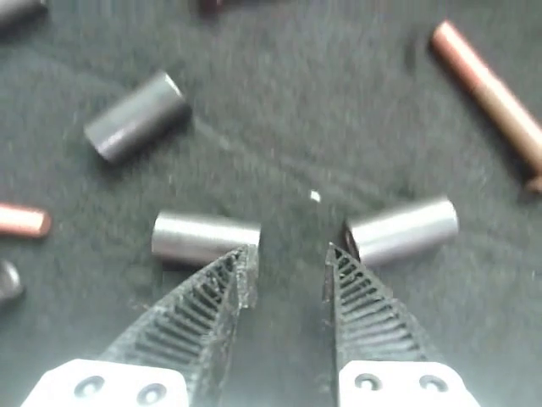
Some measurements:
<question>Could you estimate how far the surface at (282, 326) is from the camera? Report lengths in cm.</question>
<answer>Around 13.3 cm.</answer>
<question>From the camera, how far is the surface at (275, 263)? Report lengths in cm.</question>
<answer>Around 13.5 cm.</answer>
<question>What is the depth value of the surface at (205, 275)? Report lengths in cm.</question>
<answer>Around 10.8 cm.</answer>
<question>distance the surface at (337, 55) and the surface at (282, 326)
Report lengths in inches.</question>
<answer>Around 4.0 in.</answer>
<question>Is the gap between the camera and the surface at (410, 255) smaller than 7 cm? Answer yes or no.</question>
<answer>No.</answer>
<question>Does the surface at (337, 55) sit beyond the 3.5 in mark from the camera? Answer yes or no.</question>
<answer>Yes.</answer>
